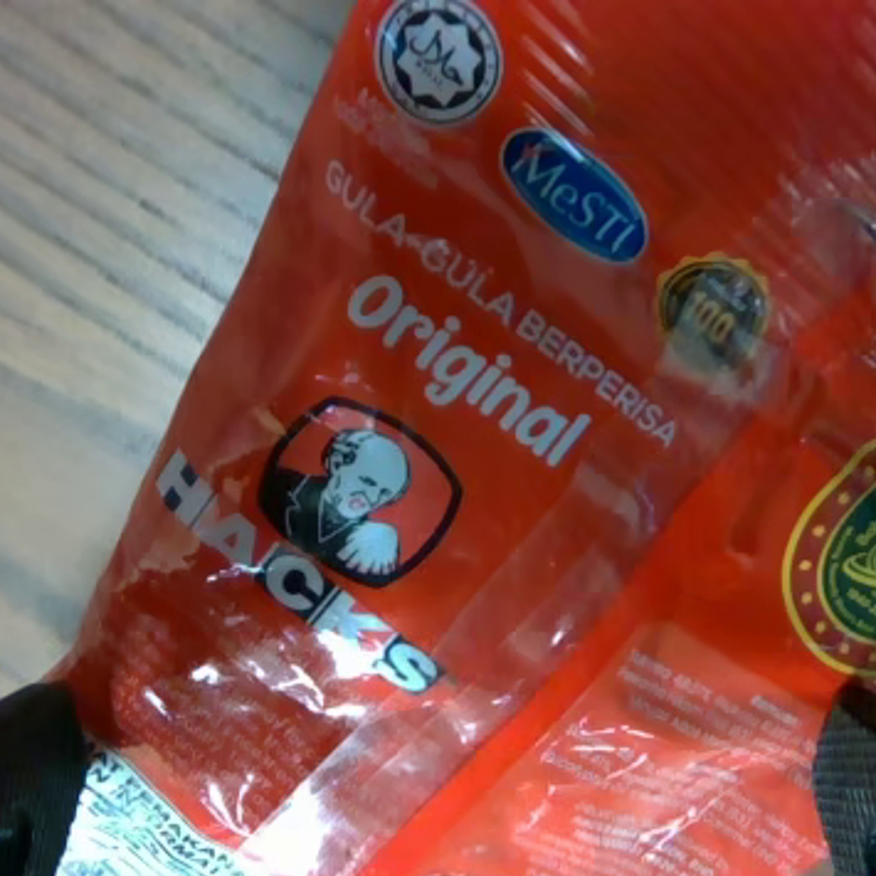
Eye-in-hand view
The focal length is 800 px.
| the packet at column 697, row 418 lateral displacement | 0.026 metres right |
